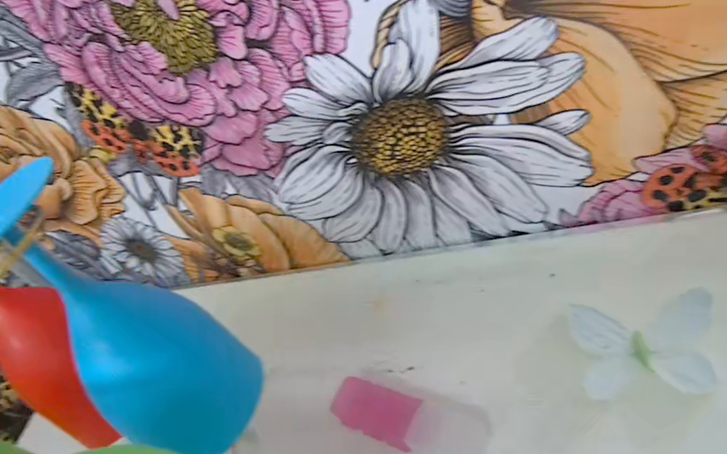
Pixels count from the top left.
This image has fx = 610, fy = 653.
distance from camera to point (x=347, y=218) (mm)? Roughly 673 mm.
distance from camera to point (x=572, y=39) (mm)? Roughly 455 mm.
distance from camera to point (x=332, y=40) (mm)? Roughly 507 mm.
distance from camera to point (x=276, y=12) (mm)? Roughly 500 mm.
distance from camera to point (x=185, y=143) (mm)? Roughly 650 mm.
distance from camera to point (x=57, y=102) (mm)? Roughly 659 mm.
